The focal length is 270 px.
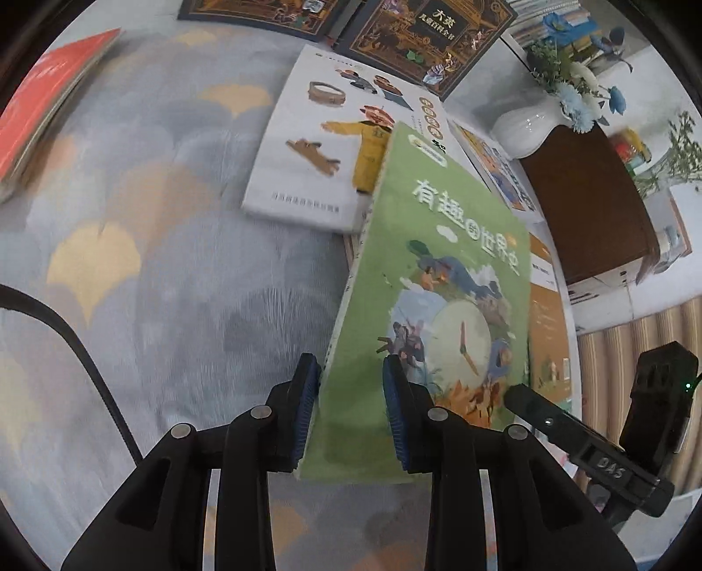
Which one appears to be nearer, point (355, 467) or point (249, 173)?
point (355, 467)

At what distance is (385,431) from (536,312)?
0.225 meters

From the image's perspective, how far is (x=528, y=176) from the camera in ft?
1.530

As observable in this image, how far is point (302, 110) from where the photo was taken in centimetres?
15.5

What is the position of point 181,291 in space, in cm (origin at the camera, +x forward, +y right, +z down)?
(10.2, -7.2, -0.1)

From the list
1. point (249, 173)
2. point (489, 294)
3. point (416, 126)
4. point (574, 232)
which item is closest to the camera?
point (249, 173)

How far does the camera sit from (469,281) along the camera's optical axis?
0.163 metres

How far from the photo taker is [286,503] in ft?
0.314

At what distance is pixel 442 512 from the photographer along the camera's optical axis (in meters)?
0.041

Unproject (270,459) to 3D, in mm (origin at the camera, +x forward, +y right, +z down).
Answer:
(63, -21, 46)

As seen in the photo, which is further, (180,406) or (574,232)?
(574,232)

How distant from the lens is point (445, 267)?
0.155 meters

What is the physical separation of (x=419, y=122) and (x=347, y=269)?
169 millimetres

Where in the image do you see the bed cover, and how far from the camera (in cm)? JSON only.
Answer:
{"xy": [154, 246], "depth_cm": 9.9}

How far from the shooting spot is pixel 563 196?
402 millimetres

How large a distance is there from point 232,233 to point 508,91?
57.0 centimetres

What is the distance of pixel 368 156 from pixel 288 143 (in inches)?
2.10

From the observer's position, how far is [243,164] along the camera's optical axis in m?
0.132
